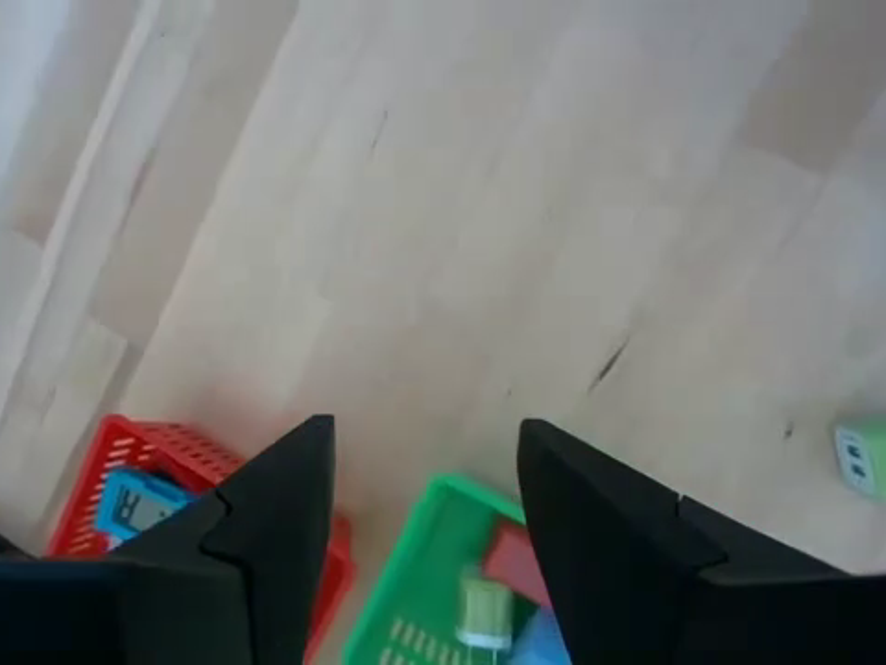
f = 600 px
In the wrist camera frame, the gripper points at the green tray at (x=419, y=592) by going down.
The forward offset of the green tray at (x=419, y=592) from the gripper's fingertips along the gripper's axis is 16.5 cm.
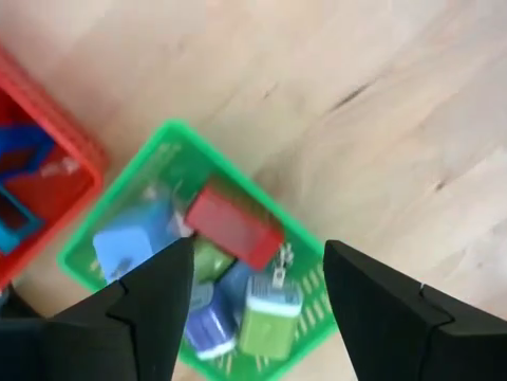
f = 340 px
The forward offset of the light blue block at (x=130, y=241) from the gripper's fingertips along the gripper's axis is 4.8 cm.
